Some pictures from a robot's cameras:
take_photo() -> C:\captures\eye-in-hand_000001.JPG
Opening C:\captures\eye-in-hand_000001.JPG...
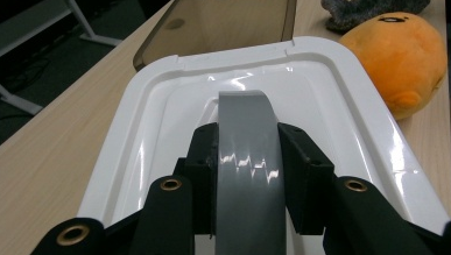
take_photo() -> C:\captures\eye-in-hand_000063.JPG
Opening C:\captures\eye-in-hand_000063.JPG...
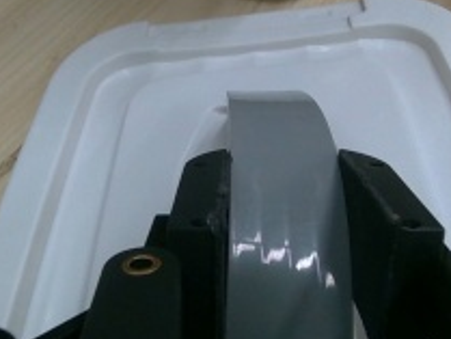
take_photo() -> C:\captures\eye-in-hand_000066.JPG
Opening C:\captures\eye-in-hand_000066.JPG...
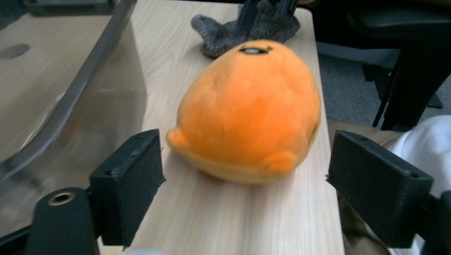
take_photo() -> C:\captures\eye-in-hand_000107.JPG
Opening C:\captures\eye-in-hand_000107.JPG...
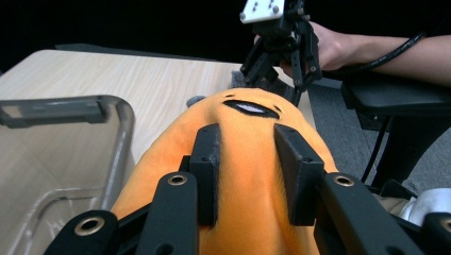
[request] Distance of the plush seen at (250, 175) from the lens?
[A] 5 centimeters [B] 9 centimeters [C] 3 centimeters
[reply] B
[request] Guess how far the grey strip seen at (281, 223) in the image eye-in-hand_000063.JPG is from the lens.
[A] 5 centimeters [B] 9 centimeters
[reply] B
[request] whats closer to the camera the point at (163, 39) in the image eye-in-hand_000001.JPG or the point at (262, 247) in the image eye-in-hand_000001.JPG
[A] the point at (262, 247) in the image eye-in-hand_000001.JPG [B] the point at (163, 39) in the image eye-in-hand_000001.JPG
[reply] A
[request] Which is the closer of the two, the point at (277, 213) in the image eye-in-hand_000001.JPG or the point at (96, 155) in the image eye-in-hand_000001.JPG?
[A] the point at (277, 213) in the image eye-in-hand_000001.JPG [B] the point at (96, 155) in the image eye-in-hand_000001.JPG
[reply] A
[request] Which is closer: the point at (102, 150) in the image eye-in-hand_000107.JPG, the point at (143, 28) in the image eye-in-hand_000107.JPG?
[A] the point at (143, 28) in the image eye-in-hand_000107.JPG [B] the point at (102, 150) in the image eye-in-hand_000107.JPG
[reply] B
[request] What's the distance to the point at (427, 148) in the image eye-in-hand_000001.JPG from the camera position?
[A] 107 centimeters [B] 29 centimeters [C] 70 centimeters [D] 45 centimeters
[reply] B
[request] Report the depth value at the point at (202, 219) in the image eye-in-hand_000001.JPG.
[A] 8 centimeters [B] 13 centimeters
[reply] A
